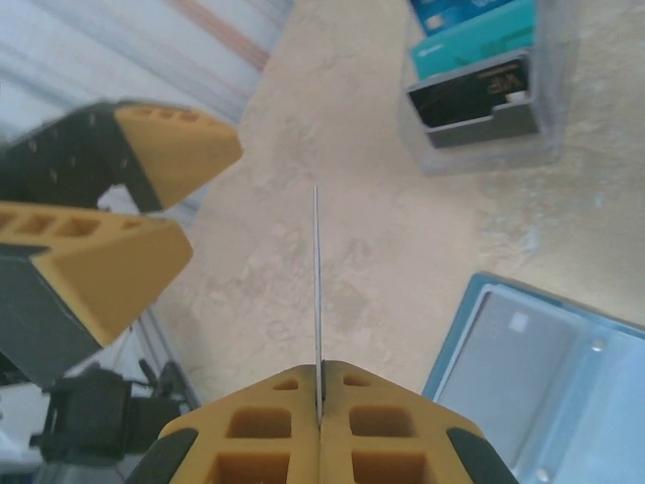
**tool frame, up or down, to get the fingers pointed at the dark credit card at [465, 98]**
Up.

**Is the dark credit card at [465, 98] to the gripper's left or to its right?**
Right.

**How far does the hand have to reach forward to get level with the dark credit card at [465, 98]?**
Approx. 0.220 metres.

